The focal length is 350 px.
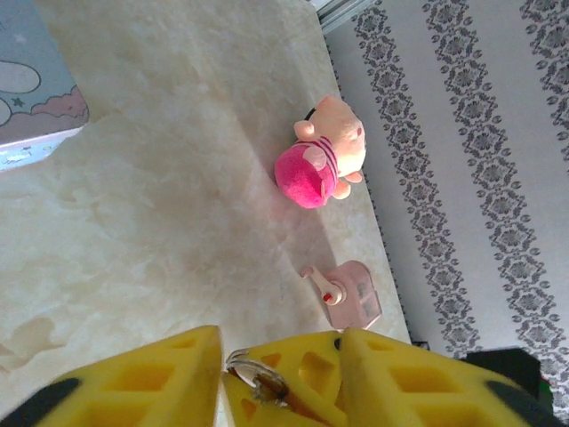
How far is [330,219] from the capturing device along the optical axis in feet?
1.856

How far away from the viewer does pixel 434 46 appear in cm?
64.4

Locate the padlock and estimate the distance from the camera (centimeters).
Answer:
[262,381], 10.9 centimeters

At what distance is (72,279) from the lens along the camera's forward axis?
0.269 metres

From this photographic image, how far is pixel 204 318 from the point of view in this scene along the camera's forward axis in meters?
0.350

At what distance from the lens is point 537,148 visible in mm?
574

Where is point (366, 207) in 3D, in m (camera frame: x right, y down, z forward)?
(0.168, -0.017, 0.669)

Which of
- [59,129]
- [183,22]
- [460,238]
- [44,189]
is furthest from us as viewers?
[460,238]

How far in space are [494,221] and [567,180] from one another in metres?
0.123

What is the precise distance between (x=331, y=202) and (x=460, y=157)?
274 millimetres

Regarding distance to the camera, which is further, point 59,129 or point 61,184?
point 61,184

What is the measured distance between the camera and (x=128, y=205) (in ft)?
1.038

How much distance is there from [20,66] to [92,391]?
0.735ft

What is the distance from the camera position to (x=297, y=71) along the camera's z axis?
58.8 cm

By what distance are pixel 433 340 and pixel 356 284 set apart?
14.88 inches

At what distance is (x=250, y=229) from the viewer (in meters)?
0.426

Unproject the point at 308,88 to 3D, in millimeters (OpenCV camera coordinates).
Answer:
(53, -221, 605)

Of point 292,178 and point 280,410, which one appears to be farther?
point 292,178
